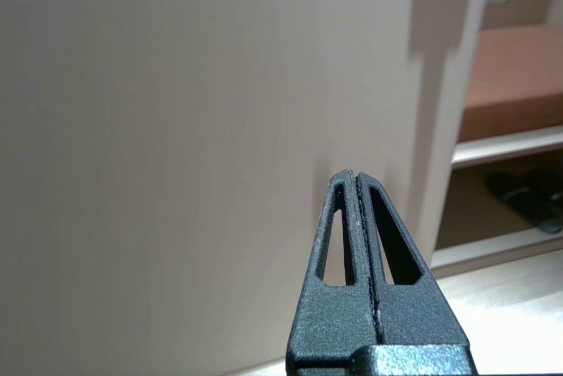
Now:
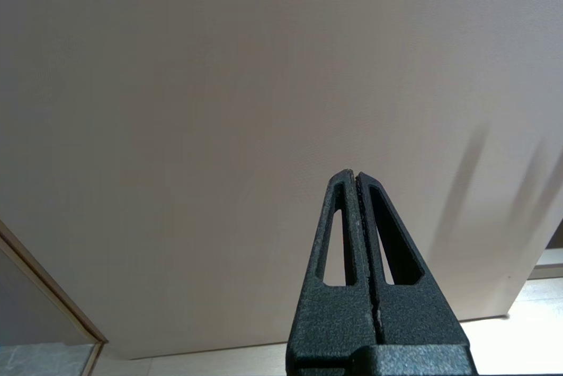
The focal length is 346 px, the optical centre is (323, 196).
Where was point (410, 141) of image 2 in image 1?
[253, 183]
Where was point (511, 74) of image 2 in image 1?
[332, 109]
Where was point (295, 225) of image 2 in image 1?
[162, 277]
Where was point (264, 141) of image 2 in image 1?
[95, 206]
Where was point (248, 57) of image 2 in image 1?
[41, 130]
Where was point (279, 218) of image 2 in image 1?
[143, 274]
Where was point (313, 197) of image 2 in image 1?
[171, 249]
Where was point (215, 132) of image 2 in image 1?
[35, 205]
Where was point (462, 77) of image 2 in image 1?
[283, 118]
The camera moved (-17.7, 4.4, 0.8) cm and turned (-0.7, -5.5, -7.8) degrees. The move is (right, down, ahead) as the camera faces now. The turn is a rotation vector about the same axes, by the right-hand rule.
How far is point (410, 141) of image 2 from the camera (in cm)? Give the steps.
Match in image 1: (253, 183)
Lens distortion: small
Without the rotation = (253, 183) rotated by (0.7, 5.5, 7.8) degrees = (290, 172)
Disparity in x = 290 - 410 = -120 px
Pixels from centre = 290 - 323 = -33 px
Depth = (focal length * move right - pixels from centre * move ahead) / disparity = (346 * (-17.7) - (-33) * 0.8) / (-120) = (-6124.2 - (-26.4)) / (-120) = -6097.8 / (-120) = 50.8 cm
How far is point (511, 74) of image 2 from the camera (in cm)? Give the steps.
Match in image 1: (332, 109)
Lens distortion: small
Without the rotation = (332, 109) rotated by (0.7, 5.5, 7.8) degrees = (378, 108)
Disparity in x = 378 - 511 = -133 px
Pixels from centre = 378 - 323 = 55 px
Depth = (focal length * move right - pixels from centre * move ahead) / disparity = (346 * (-17.7) - 55 * 0.8) / (-133) = (-6124.2 - 44) / (-133) = -6168.2 / (-133) = 46.4 cm
